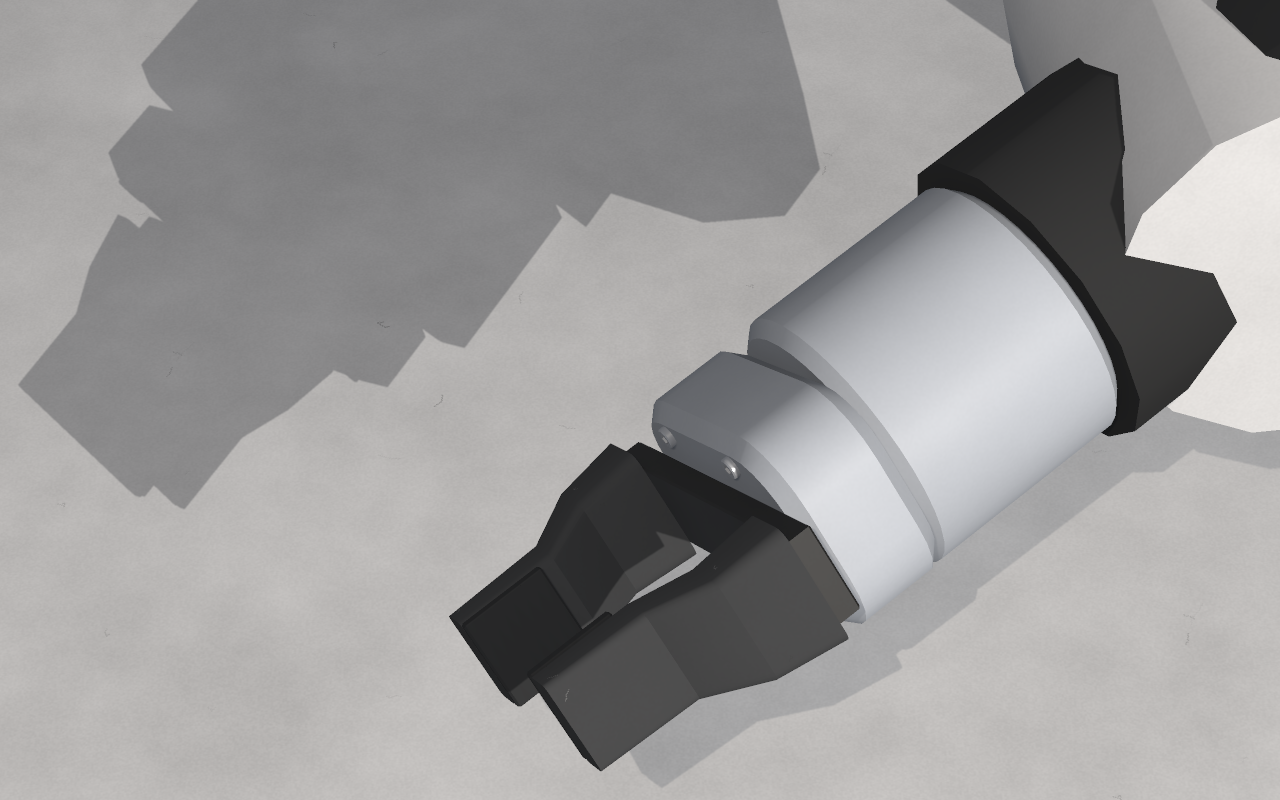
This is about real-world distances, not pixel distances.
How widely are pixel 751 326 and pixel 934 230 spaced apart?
0.045 meters

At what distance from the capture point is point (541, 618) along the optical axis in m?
0.666

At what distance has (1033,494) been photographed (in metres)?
0.829

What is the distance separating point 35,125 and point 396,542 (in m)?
0.212

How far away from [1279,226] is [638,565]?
15.7 centimetres

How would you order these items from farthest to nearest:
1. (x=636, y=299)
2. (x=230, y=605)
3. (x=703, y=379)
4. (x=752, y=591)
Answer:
1. (x=636, y=299)
2. (x=230, y=605)
3. (x=703, y=379)
4. (x=752, y=591)

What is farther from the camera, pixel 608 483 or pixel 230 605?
pixel 230 605

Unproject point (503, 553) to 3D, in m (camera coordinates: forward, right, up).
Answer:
(0.816, -0.036, -0.040)

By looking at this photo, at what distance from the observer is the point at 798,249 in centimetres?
90.0

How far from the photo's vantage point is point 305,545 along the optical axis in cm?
81.8

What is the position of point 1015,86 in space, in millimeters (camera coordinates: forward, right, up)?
(953, 115, 96)

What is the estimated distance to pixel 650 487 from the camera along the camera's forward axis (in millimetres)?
683

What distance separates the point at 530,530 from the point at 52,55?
0.257m

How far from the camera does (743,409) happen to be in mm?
641

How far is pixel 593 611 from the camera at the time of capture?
67.4 cm

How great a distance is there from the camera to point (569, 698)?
616 mm

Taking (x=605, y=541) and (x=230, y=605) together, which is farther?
(x=230, y=605)

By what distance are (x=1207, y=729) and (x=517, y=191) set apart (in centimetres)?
27.3

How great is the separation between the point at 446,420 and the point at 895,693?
0.503 ft

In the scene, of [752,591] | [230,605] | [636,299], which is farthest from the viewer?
[636,299]

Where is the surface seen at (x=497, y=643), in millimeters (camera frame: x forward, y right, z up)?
(663, -30, -52)

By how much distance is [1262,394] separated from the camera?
2.218ft
